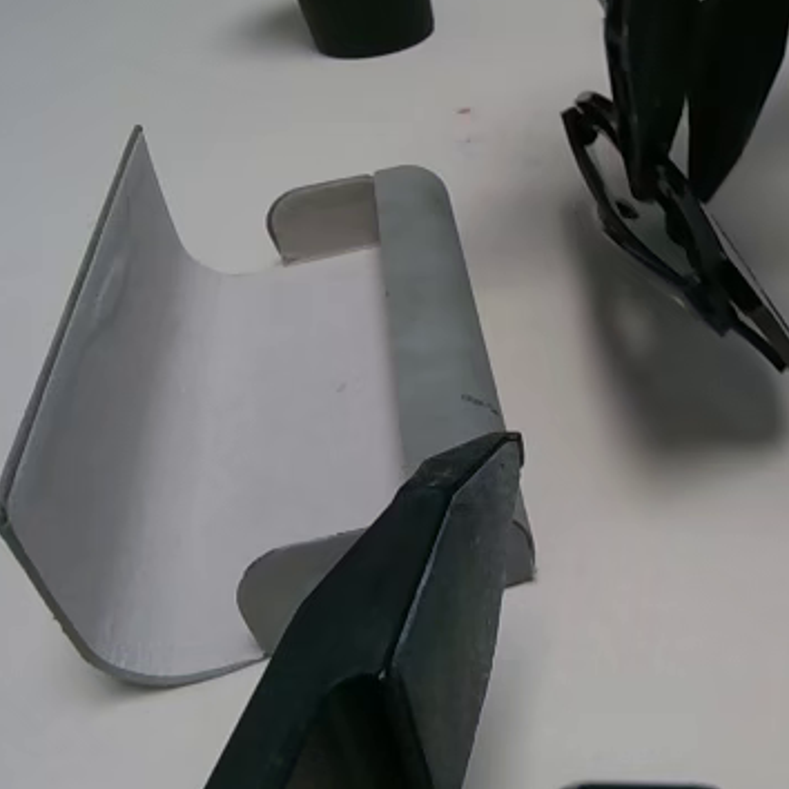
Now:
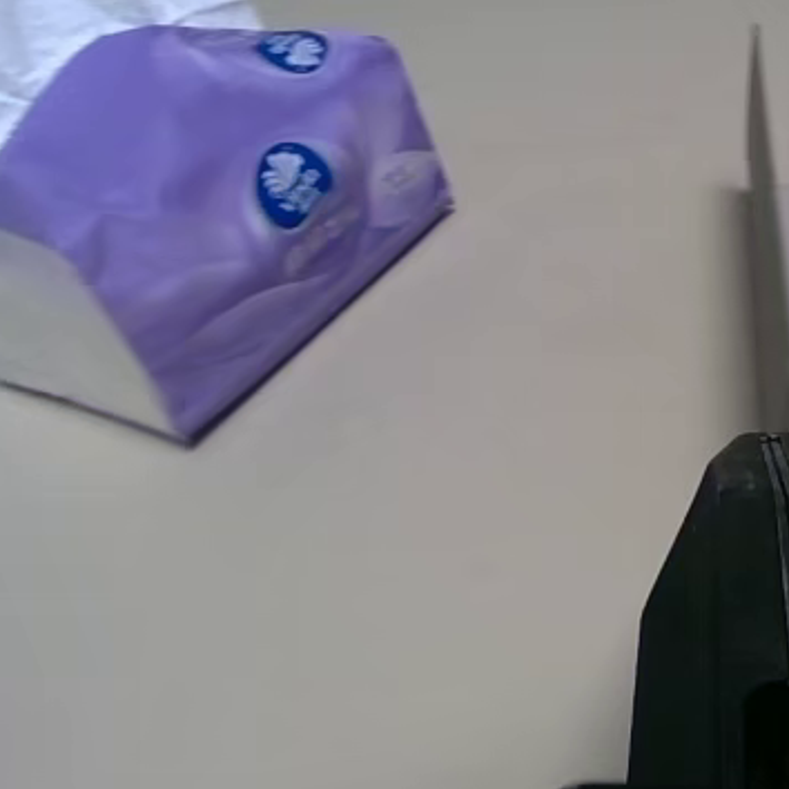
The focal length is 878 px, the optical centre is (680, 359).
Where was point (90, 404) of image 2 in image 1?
out of view
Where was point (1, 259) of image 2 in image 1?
out of view
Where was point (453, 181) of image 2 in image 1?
out of view
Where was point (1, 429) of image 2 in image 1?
out of view
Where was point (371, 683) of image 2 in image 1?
out of view
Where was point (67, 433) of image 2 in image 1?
out of view
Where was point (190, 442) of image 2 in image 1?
out of view
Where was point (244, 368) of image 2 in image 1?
out of view
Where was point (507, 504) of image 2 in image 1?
out of view
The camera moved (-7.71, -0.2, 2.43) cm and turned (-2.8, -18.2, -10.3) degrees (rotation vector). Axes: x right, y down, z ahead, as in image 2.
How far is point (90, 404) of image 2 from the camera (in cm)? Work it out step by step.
Same point in image 1: out of view, so can't triangulate
Estimated depth ≈ 24.0 cm
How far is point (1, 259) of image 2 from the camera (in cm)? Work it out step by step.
Same point in image 1: out of view, so can't triangulate
Estimated depth ≈ 21.7 cm
